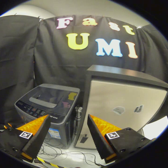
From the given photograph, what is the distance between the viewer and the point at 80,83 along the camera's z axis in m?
1.031

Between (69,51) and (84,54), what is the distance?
0.199m

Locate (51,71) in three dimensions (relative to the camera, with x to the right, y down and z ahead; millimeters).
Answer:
(-446, -199, 967)

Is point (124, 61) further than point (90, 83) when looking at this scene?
Yes

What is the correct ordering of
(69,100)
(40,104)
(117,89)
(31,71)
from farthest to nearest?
(31,71), (69,100), (40,104), (117,89)

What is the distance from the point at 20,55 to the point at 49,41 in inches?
17.71

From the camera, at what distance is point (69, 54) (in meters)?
0.949

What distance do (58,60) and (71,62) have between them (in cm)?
18.6

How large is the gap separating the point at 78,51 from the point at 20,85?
911 millimetres

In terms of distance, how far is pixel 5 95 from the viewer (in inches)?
19.86

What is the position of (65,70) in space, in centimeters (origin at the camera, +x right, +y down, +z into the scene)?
(-24.2, -20.6, 99.6)

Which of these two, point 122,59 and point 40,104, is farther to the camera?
point 122,59

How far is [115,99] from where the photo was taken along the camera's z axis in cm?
21.1

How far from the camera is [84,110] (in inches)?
9.69

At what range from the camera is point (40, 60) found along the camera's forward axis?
85.7 centimetres

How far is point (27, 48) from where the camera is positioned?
2.241 feet

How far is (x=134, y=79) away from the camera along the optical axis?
190 millimetres

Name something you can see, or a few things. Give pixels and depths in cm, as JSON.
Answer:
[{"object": "grey top-loading washing machine", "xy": [49, 104], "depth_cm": 38.0}]
